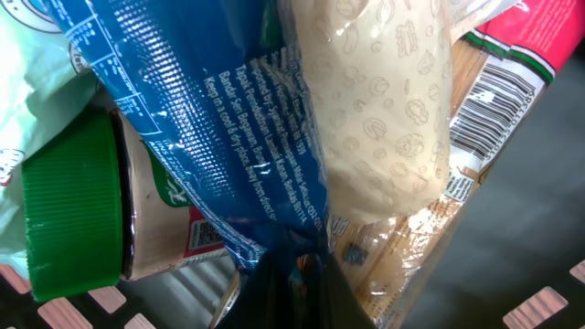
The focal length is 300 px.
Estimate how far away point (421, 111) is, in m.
0.090
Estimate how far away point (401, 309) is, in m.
0.137
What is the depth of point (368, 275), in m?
0.131
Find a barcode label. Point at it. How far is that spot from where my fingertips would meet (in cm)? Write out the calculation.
Where the fingertips would meet: at (290, 270), depth ≈ 9.5 cm
Barcode label: at (506, 87), depth ≈ 11.8 cm
Ahead = object depth − fingertip depth = 11.8 − 9.5 = 2.3 cm
Right of the fingertips ≈ 8.7 cm
Down from the fingertips ≈ -6.5 cm
Straight-line distance = √(ahead² + right² + down²) = √(2.3² + 8.7² + (-6.5)²) = 11.1 cm
